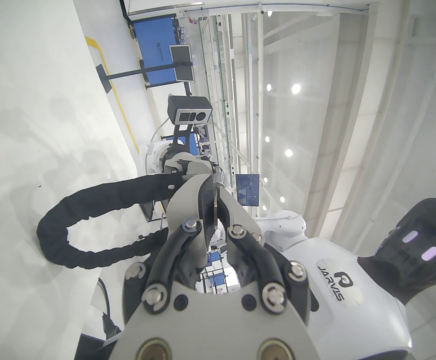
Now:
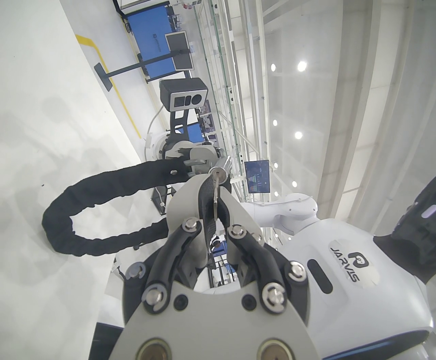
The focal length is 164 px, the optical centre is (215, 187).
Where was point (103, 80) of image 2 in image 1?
[103, 82]
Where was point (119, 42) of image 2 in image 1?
[123, 46]
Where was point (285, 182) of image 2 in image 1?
[274, 197]
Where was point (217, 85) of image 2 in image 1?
[214, 98]
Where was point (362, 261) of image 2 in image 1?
[347, 281]
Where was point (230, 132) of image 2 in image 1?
[223, 144]
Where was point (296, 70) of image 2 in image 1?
[290, 91]
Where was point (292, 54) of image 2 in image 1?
[287, 76]
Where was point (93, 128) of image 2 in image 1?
[94, 130]
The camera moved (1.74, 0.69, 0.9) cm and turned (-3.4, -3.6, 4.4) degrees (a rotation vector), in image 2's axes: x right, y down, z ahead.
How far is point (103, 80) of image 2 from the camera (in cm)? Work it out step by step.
Match in image 1: (103, 82)
Lens distortion: too large to triangulate
Depth by eye ≈ 189.0 cm
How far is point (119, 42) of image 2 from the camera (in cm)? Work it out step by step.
Match in image 1: (123, 46)
Lens distortion: too large to triangulate
Depth by eye ≈ 258.7 cm
